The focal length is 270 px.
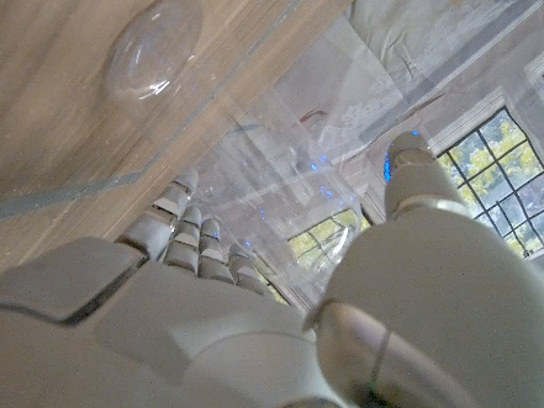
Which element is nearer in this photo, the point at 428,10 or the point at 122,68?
the point at 122,68

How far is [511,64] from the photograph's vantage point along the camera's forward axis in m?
0.496

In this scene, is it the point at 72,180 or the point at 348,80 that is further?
the point at 348,80

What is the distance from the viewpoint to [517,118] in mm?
512

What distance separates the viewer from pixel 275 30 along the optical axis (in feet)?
0.915

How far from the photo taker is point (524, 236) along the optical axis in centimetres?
56.5

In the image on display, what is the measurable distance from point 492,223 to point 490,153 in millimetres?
126

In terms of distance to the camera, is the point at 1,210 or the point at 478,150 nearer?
the point at 1,210

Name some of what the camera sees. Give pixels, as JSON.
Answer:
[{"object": "bottle", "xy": [223, 120]}]

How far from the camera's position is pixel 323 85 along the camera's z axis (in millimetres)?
517

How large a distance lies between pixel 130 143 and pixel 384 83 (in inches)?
18.20

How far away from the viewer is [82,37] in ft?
0.330

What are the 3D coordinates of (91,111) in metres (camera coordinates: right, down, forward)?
(-0.095, -0.045, 0.139)

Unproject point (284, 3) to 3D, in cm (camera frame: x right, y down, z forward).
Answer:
(0.9, -15.7, 23.9)

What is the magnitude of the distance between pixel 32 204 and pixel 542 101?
71.2cm

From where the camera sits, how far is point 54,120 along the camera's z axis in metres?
0.122

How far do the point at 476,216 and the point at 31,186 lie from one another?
66.4 centimetres

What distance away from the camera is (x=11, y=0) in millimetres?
73
